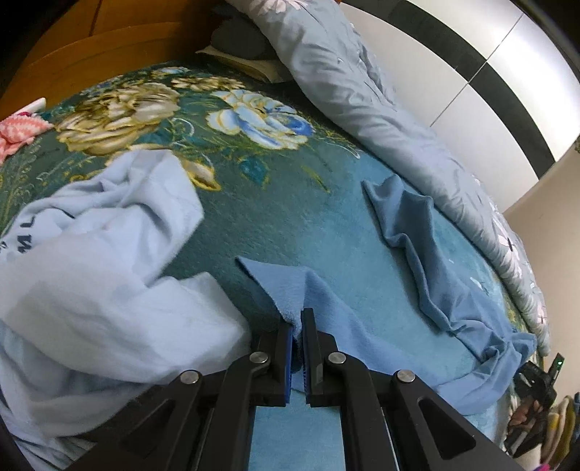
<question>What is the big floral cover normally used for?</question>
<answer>It's used to cover a bed and keep whoever sleeps there warm.</answer>
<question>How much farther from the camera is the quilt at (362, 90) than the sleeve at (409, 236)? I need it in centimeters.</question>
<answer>9.3 cm, approximately.</answer>
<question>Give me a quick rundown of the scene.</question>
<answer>A fisheye wrist view looks down at a bed with a dark teal floral cover, with a wooden headboard or frame at the top left. A crumpled pale blue-white cloth is on the left, and a greyish-blue piece of fabric lies across the middle and right. A black gripper reaches in from the bottom, and another dark gripper shows at the right edge.</answer>
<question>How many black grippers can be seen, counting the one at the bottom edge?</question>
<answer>Two</answer>
